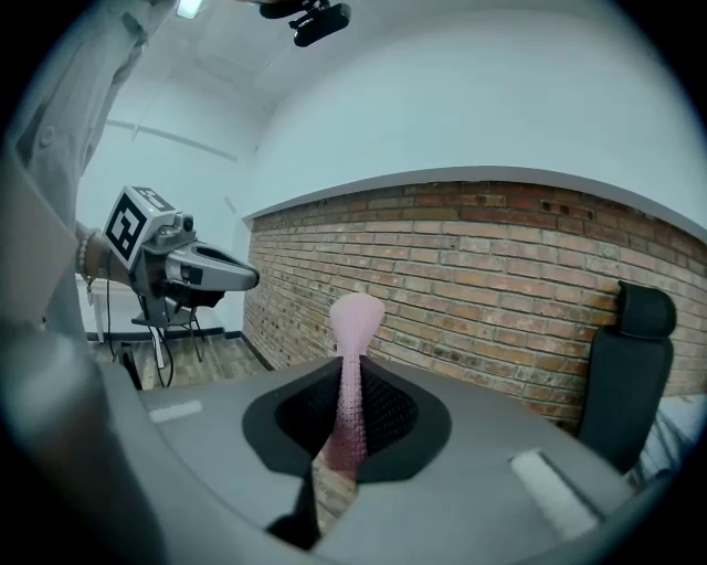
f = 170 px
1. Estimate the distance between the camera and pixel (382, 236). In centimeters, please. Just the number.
73.8
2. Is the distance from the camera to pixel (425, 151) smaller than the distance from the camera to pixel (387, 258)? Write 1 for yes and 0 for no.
1
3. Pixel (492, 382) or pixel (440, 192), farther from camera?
pixel (440, 192)
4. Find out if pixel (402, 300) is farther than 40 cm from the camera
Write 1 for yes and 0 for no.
1
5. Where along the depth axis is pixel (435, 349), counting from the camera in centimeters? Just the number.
57.1
